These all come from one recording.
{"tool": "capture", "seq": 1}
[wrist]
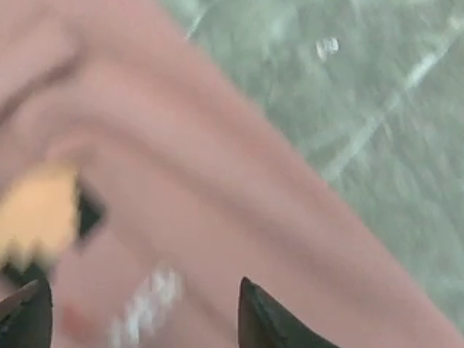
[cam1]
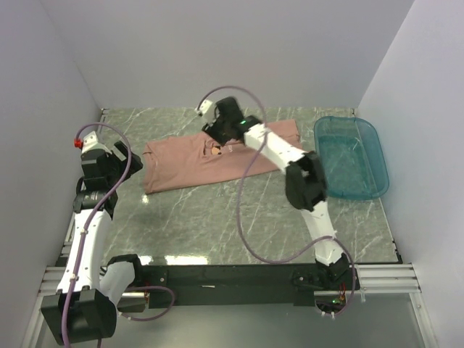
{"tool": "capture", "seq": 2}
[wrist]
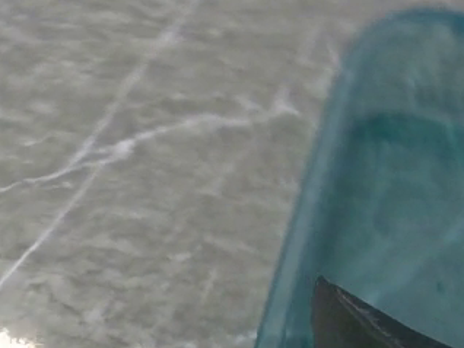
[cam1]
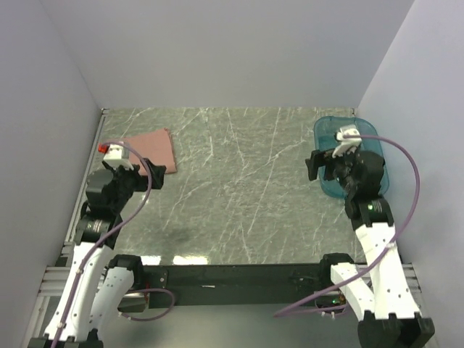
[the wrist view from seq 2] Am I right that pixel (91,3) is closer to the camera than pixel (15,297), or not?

No

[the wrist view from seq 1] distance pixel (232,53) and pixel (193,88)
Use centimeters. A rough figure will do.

3cm

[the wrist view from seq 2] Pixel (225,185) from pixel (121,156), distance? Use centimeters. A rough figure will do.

9cm

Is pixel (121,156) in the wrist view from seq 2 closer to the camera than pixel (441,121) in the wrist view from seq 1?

No

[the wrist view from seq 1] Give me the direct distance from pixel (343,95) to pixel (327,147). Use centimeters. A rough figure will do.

3cm

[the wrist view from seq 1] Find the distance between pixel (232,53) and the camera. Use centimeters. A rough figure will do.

27cm

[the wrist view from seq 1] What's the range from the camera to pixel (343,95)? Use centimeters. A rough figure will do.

29cm

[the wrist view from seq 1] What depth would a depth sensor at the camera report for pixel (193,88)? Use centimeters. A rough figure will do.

25cm

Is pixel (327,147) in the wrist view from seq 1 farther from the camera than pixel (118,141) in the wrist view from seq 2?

No

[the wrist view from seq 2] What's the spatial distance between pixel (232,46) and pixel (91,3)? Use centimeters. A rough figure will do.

14cm

